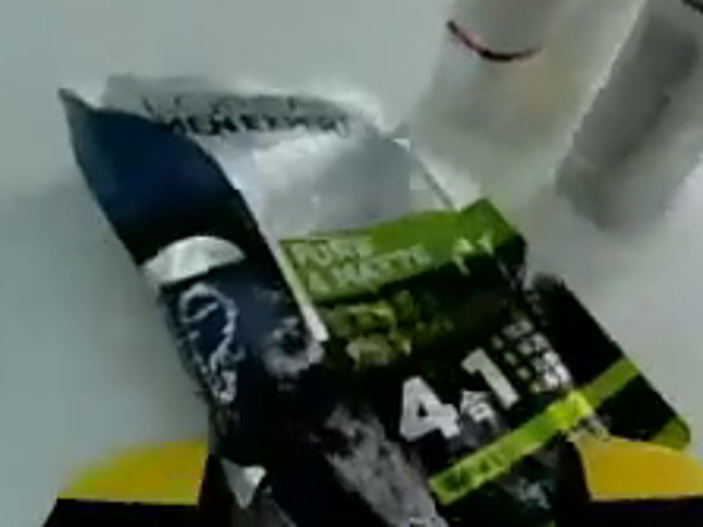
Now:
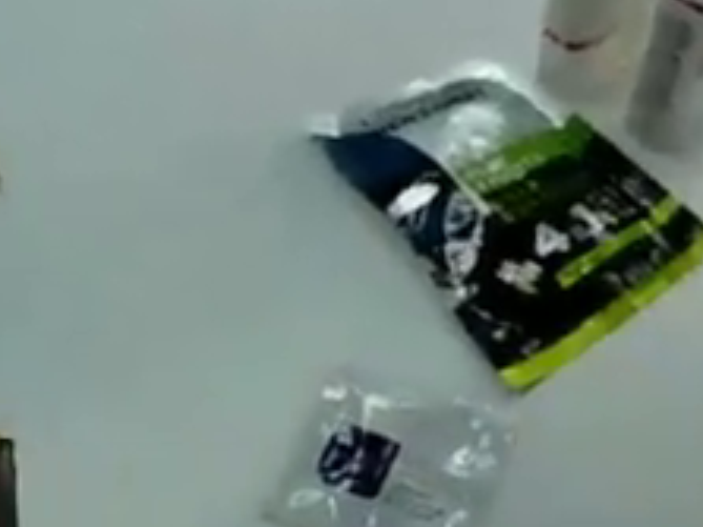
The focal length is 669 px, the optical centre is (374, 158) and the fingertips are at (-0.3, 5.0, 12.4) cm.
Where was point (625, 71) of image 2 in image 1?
[570, 103]
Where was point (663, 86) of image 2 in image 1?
[631, 133]
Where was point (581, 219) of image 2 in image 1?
[480, 381]
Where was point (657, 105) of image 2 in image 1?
[614, 160]
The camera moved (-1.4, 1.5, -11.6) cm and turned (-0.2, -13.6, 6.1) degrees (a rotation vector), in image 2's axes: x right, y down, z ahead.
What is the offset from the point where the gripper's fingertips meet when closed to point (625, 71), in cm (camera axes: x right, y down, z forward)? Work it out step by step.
In image 1: (570, 103)
Lens distortion: too large to triangulate
Depth ≈ 33.2 cm
Right of the camera ≈ 13.2 cm
Down from the camera ≈ -4.6 cm
From the fingertips = (right, down, depth) − fingertips = (13.2, -4.6, 33.2) − (-0.3, 5.0, 12.4) = (13.5, -9.6, 20.8) cm
Between the fingers? no
